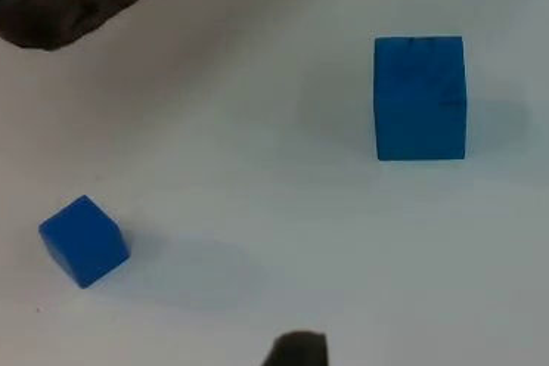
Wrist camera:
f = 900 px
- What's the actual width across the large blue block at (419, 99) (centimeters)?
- About 5cm, judging by the image.
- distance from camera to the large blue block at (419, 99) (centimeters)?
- I'd say 47cm.
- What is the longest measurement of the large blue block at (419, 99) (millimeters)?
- Probably 68mm.
